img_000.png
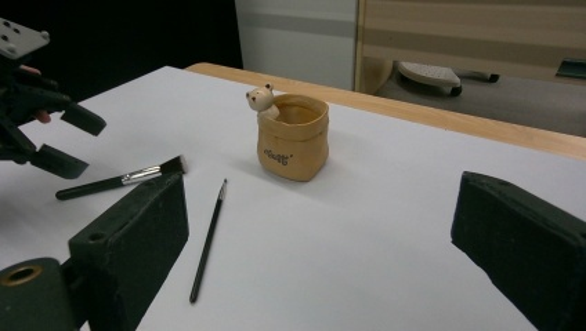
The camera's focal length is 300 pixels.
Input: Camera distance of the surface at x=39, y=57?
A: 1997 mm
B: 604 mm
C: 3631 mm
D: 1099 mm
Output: D
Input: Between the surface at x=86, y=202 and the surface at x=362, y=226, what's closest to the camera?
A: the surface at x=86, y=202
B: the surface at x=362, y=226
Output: B
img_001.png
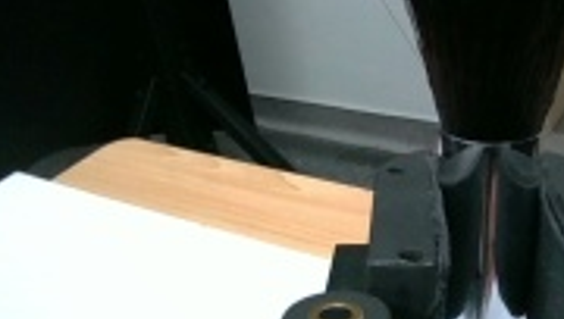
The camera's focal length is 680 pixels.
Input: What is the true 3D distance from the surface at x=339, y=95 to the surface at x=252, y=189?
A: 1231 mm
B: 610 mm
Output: A
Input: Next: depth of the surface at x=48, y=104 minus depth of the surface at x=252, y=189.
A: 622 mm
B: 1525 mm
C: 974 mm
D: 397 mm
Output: C
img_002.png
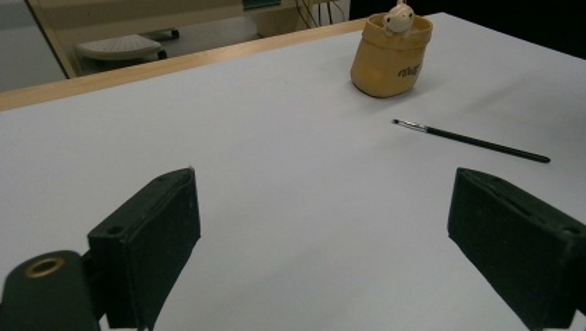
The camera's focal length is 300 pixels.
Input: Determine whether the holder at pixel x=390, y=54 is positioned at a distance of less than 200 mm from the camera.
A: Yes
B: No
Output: B
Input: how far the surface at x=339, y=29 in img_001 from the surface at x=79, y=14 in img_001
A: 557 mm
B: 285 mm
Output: A
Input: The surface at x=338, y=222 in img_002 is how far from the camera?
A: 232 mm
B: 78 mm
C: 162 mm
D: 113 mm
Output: A
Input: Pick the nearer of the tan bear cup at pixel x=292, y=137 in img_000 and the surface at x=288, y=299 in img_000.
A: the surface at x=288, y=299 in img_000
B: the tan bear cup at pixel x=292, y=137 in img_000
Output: A
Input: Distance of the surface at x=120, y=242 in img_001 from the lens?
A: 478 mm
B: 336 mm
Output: A
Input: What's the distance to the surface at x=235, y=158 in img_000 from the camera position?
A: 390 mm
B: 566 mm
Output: A
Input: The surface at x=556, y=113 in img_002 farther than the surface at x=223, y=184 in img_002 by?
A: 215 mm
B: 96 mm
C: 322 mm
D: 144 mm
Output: B
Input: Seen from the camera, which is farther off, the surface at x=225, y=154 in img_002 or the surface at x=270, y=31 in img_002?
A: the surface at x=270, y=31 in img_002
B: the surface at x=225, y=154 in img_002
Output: A
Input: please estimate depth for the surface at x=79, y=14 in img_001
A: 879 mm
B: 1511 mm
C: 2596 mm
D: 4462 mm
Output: B
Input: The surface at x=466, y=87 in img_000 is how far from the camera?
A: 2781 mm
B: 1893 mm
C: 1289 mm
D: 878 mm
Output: B
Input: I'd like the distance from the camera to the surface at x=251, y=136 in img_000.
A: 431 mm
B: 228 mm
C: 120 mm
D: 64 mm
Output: A
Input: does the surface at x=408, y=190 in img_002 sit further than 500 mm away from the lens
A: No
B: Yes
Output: A
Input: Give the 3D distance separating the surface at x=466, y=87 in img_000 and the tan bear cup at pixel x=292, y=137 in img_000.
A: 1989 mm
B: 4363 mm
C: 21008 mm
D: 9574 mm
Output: A
